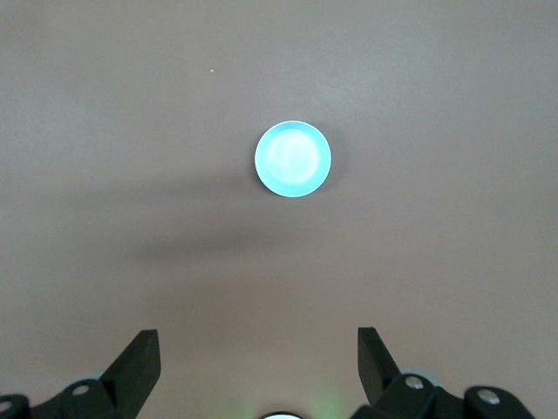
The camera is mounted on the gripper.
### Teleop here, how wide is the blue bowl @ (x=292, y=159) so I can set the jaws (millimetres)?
Approximately 125 millimetres.

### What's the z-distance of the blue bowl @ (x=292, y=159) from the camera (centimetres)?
It's about 56.2 centimetres away.

